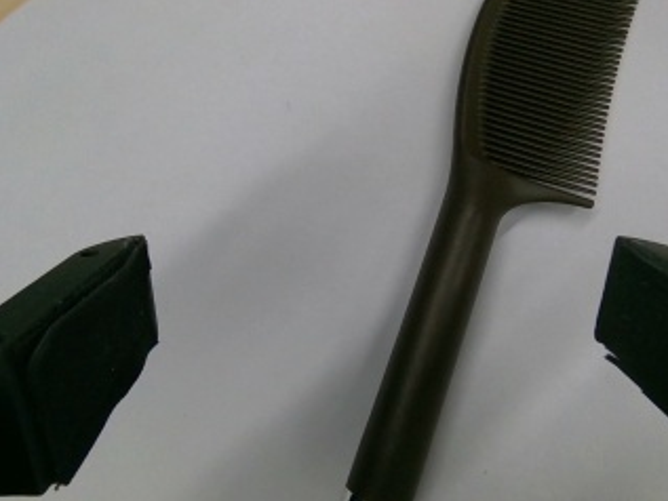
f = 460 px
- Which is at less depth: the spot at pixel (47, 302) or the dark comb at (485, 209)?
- The spot at pixel (47, 302) is closer.
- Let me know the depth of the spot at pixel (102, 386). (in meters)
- 0.076 m, roughly.
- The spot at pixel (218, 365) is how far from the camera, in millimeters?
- Somewhere near 154 mm.
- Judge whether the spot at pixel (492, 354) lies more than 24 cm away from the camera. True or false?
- False.
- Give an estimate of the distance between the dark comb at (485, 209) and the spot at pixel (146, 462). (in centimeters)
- My estimate is 13.6 cm.
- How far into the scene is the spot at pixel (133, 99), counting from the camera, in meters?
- Maybe 0.189 m.
